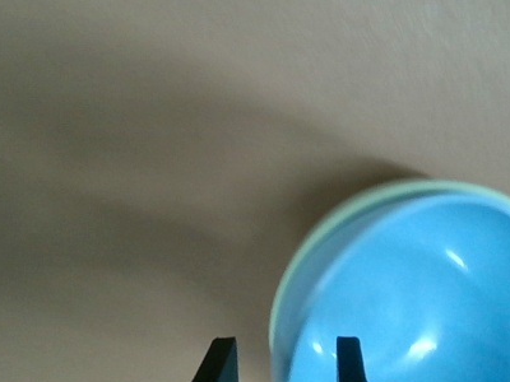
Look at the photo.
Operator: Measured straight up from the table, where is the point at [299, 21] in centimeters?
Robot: 0.0 cm
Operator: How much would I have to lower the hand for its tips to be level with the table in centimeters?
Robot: 9.4 cm
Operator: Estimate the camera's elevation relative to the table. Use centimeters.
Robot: 23.5 cm
